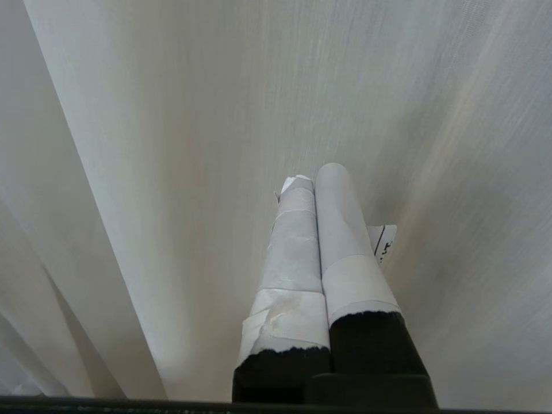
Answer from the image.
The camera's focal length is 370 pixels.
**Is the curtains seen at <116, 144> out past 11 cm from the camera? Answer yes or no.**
yes

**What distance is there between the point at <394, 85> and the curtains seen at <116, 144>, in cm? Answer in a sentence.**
The curtains seen at <116, 144> lies at a distance from the point at <394, 85> of about 16.7 cm.

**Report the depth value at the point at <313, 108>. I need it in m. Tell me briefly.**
The point at <313, 108> sits 0.212 m from the camera.

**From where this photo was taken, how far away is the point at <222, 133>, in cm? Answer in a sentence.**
The z-distance from the camera to the point at <222, 133> is 22.3 cm.

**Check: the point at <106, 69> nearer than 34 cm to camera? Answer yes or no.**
yes

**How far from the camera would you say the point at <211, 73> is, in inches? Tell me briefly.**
The depth of the point at <211, 73> is 7.7 in.

